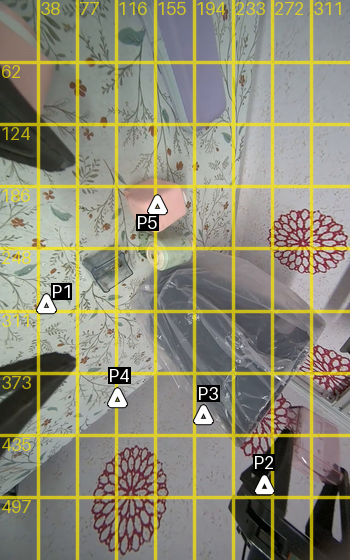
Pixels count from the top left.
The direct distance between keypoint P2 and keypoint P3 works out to 45 centimeters.
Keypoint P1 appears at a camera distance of 31 centimeters.
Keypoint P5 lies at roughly 27 centimeters from the camera.
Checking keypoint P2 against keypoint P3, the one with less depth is keypoint P2.
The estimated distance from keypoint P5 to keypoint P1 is 22 centimeters.
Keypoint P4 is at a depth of 54 centimeters.
